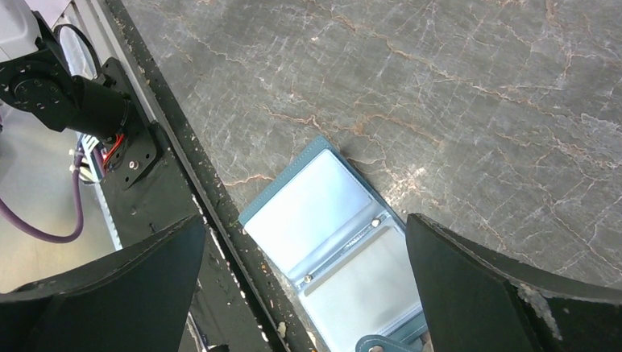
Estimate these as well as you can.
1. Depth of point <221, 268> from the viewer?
32.6 centimeters
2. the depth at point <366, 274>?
25.0 centimeters
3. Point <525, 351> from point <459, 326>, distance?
3.1 centimeters
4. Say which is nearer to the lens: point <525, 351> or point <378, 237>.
point <525, 351>
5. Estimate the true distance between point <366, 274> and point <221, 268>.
14.6 centimeters
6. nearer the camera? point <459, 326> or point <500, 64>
point <459, 326>
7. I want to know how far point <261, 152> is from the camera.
33.3 centimeters
